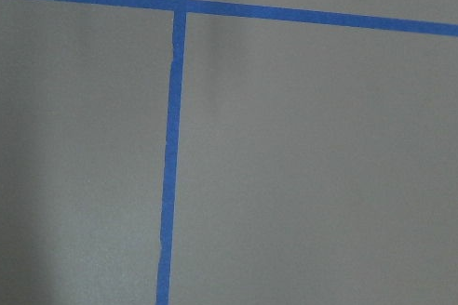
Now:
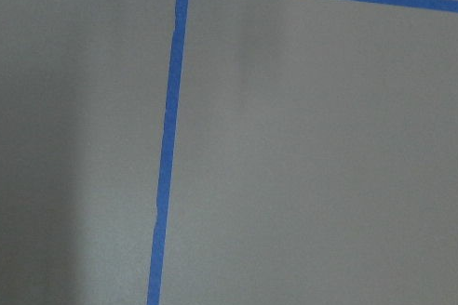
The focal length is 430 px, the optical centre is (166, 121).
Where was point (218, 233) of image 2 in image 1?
[222, 262]
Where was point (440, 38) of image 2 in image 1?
[426, 60]
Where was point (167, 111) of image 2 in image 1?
[167, 142]
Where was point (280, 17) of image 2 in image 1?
[276, 44]
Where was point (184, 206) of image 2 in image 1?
[188, 238]
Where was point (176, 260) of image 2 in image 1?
[182, 292]
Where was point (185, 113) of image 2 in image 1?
[186, 144]
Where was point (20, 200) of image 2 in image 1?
[18, 242]
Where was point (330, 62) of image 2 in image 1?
[324, 87]
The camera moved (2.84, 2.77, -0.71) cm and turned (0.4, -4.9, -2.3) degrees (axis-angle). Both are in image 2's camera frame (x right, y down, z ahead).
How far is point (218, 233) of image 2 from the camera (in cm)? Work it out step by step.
Same point in image 1: (222, 262)
Lens distortion: small
Corrected for the turn = (222, 262) rotated by (-0.4, 4.9, 2.3) degrees = (254, 270)
Shift in y = 270 - 233 = 37 px
Pixels from centre = 270 - 121 = 149 px
Depth = (focal length × move down - pixels from centre × move ahead) / shift = (430 × 2.77 - 149 × (-0.71)) / 37 = (1191.1 - (-105.79)) / 37 = 1296.89 / 37 = 35.1 cm
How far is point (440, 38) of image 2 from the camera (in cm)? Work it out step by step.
Same point in image 1: (426, 60)
Lens distortion: small
Corrected for the turn = (426, 60) rotated by (-0.4, 4.9, 2.3) degrees = (481, 71)
Shift in x = 481 - 440 = 41 px
Pixels from centre = 481 - 166 = 315 px
Depth = (focal length × move right - pixels from centre × move ahead) / shift = (430 × 2.84 - 315 × (-0.71)) / 41 = (1221.2 - (-223.65)) / 41 = 1444.85 / 41 = 35.2 cm
